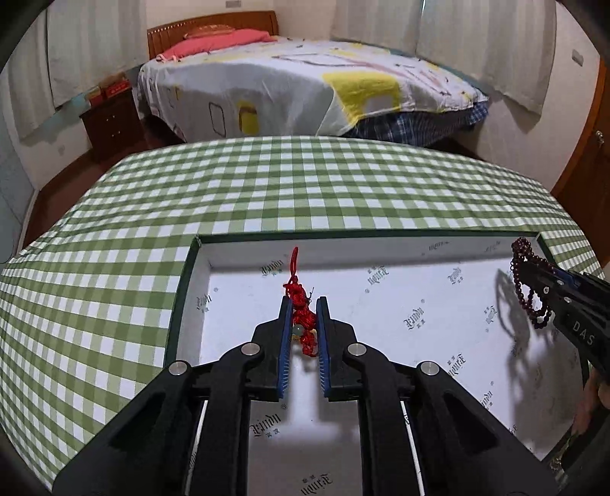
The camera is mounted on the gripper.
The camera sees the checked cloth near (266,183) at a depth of 263 millimeters.
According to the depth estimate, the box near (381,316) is 149 millimeters from the camera.
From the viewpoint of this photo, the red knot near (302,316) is 121 millimeters away.
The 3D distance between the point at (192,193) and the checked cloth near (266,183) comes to 91 millimeters.
